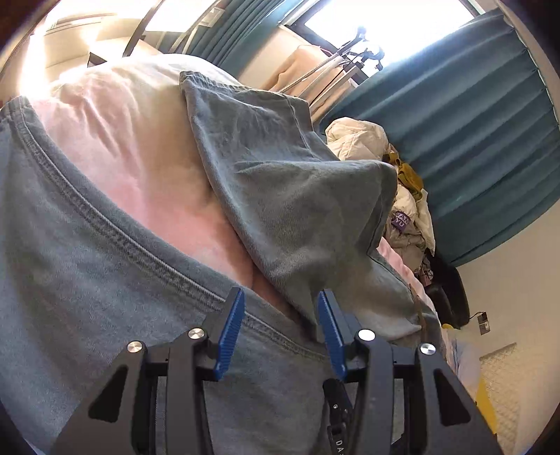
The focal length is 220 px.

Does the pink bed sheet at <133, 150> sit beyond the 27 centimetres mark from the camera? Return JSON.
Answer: {"value": false}
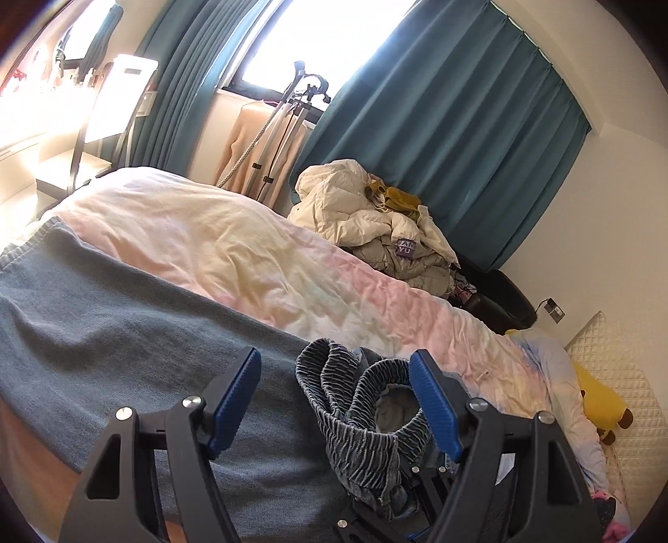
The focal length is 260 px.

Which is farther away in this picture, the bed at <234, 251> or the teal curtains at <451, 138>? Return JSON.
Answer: {"value": "teal curtains"}
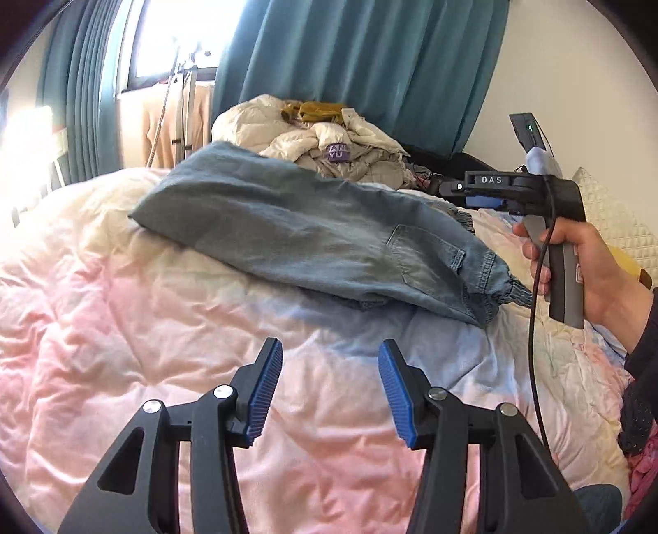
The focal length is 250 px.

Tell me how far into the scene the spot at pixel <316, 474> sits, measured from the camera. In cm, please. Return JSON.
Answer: {"value_cm": 15.9}
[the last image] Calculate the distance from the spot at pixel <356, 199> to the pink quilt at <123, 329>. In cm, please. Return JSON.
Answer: {"value_cm": 41.3}
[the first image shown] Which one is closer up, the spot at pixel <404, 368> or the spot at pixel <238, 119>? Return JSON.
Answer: {"value": "spot at pixel <404, 368>"}
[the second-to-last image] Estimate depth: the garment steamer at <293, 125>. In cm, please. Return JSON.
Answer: {"value_cm": 98.9}
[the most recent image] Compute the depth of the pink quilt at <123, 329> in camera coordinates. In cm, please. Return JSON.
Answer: {"value_cm": 20.1}
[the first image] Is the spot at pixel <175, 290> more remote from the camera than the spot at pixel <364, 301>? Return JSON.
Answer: {"value": false}
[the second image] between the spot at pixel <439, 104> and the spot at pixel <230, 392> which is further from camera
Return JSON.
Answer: {"value": "spot at pixel <439, 104>"}
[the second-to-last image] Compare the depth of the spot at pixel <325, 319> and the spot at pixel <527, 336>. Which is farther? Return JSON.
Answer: {"value": "spot at pixel <527, 336>"}
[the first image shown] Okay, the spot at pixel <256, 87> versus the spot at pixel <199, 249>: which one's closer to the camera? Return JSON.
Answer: {"value": "spot at pixel <199, 249>"}
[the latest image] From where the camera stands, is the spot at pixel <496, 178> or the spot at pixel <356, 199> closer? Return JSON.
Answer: {"value": "spot at pixel <496, 178>"}
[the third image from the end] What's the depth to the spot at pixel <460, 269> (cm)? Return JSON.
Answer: {"value_cm": 145.2}
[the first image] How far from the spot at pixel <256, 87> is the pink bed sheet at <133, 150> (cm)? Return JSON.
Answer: {"value_cm": 136.1}
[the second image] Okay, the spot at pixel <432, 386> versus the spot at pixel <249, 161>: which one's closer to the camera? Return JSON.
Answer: {"value": "spot at pixel <432, 386>"}
